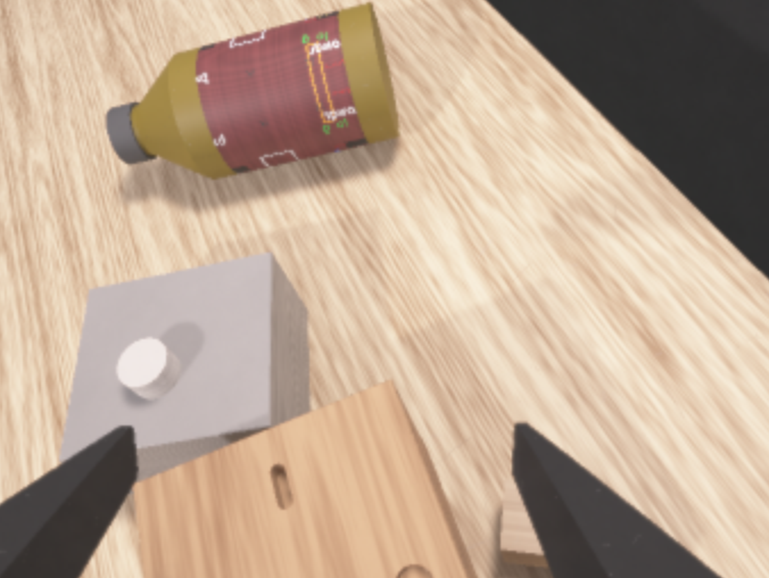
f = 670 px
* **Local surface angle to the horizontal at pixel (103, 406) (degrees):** 0
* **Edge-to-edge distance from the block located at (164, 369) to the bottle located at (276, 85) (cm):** 7.5
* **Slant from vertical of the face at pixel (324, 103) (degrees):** 26
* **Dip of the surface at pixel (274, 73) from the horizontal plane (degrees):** 32
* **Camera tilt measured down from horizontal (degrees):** 56
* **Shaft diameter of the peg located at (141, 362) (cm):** 1.9
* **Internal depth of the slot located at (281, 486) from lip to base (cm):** 0.7
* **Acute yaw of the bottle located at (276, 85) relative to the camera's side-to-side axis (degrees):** 5
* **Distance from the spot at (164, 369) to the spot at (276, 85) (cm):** 14.4
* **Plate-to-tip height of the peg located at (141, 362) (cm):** 1.1
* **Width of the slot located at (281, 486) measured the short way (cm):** 0.5
